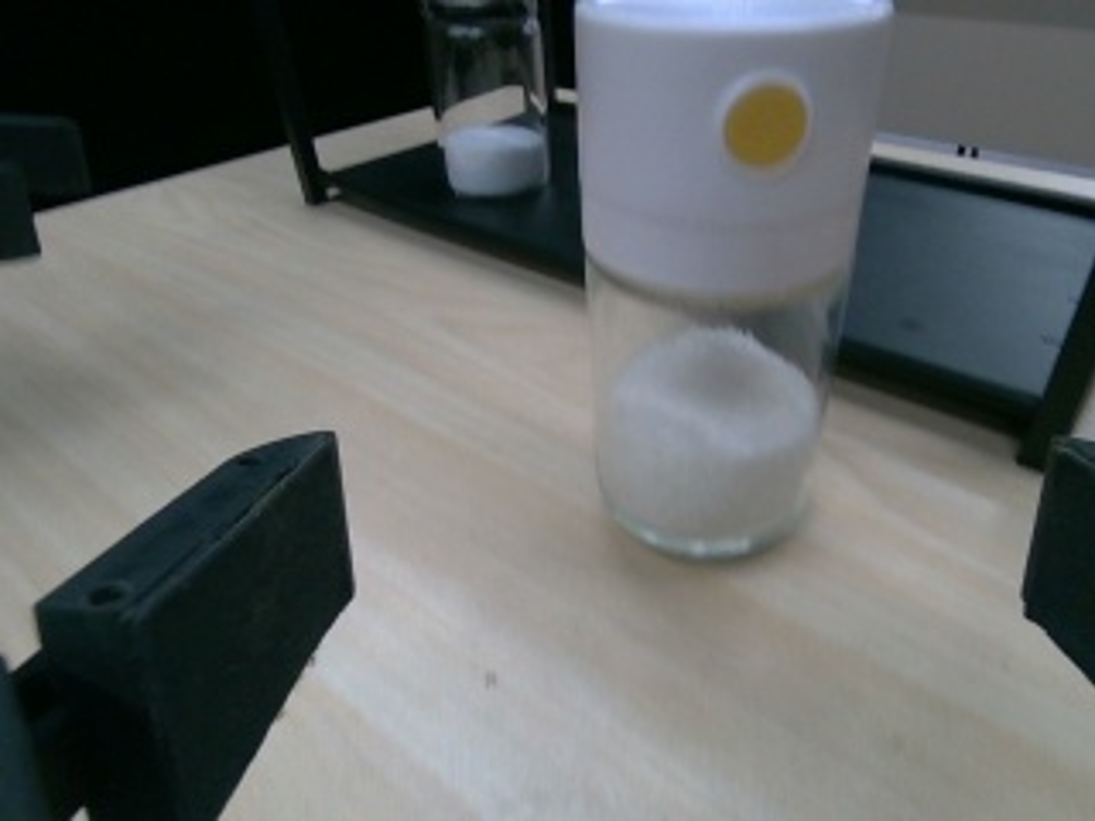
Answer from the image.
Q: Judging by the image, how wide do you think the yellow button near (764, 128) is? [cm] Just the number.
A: 1.4
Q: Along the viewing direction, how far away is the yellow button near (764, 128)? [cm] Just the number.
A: 12.6
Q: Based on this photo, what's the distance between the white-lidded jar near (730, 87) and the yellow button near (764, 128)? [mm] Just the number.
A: 9
